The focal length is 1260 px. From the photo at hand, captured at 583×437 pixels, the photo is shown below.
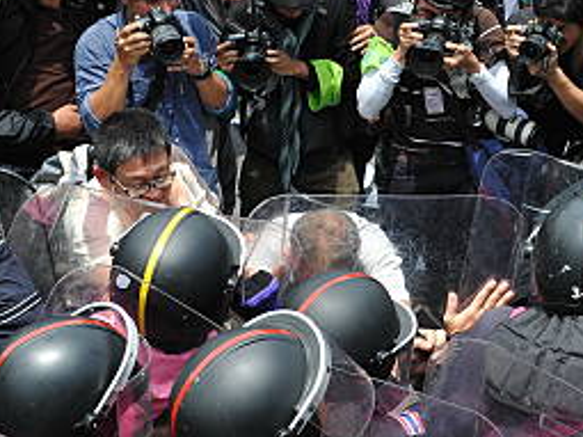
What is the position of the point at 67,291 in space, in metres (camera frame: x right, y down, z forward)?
(-0.63, 0.21, 3.62)

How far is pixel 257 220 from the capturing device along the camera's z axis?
397cm

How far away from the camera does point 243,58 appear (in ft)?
15.7

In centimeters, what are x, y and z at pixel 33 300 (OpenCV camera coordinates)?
(-74, 24, 367)

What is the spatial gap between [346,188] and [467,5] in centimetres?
92

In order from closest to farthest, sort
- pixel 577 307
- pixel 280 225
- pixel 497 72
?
pixel 577 307, pixel 280 225, pixel 497 72

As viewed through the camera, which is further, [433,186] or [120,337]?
[433,186]

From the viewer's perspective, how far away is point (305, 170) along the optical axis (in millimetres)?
5185

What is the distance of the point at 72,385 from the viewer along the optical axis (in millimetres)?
2947

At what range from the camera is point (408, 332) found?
3.62 meters

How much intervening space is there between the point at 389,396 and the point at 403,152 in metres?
2.03

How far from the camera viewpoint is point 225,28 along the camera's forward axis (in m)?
5.04

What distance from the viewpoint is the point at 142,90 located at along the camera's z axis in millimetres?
4833

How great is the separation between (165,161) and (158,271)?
71cm

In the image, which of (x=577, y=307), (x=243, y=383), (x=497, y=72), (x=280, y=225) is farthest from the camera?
(x=497, y=72)

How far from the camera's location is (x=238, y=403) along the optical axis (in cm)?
275

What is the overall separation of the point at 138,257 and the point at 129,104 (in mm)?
1509

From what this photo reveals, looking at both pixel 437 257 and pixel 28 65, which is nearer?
pixel 437 257

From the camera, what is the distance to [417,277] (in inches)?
159

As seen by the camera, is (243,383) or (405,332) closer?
(243,383)

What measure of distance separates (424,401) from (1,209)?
1.68 m

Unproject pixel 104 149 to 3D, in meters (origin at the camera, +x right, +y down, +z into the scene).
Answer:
(-0.59, -0.22, 4.01)

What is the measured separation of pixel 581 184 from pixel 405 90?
3.44 feet
